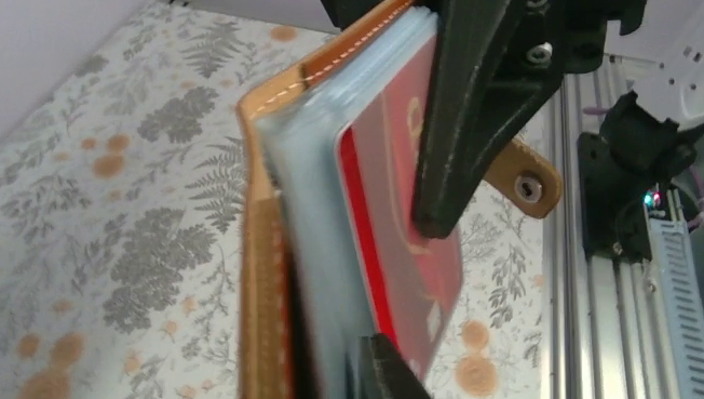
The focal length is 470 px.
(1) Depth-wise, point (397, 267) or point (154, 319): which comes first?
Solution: Point (397, 267) is closest.
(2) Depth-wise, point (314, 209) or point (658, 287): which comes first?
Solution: Point (314, 209) is closest.
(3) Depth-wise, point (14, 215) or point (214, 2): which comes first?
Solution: Point (14, 215) is closest.
